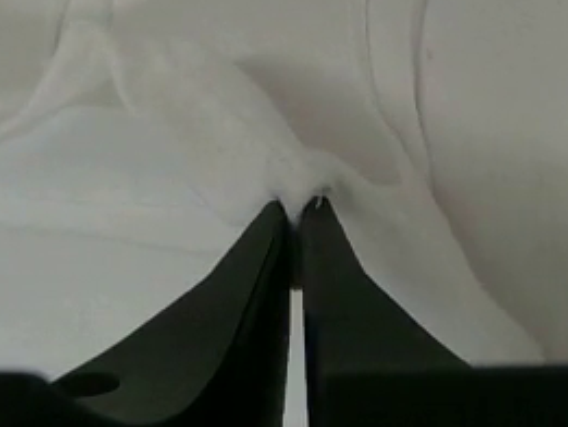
3D distance between the spot at [155, 55] and the spot at [9, 140]: 7 cm
the spot at [155, 55] z distance from camera: 24 cm
sensor-to-spot at [55, 90] distance: 27 cm
the spot at [9, 140] camera depth: 28 cm
